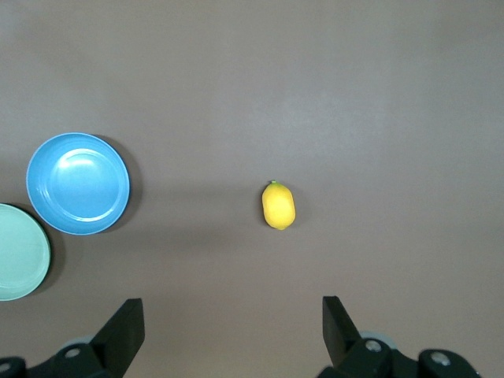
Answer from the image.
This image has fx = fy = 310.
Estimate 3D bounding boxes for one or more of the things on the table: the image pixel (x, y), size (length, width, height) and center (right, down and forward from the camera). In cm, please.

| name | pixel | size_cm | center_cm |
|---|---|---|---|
| blue plate | [77, 183] | [19.2, 19.2, 2.3] | [-33.6, -0.9, 59.6] |

